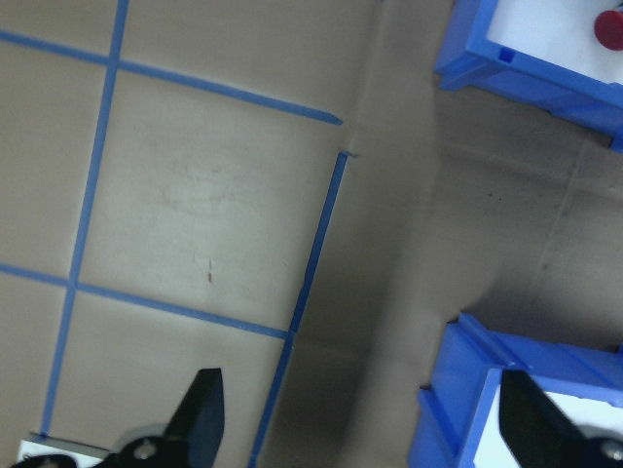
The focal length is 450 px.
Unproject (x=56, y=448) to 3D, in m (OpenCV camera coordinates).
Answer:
(-0.294, 0.243, 0.509)

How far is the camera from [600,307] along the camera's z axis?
49.3 centimetres

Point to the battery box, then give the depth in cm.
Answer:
[457, 400], 42.8 cm

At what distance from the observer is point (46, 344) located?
48.7 centimetres

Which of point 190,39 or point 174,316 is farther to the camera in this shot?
point 174,316

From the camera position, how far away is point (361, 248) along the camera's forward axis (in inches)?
18.71

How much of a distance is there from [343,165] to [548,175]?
0.213 metres

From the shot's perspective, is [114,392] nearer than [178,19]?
No

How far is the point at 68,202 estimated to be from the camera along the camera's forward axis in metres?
0.461

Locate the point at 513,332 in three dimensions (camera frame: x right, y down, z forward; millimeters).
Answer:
(218, 108, 496)

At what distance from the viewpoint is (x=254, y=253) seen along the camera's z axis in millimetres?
474

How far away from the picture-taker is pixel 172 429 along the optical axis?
11.0 cm

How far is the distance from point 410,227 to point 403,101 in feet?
0.419

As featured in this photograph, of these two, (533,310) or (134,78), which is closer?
(134,78)

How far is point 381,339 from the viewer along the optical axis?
49.4 cm

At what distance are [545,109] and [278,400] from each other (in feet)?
1.367

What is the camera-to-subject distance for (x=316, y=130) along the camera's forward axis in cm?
45.3

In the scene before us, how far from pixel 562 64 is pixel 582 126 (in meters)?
0.069
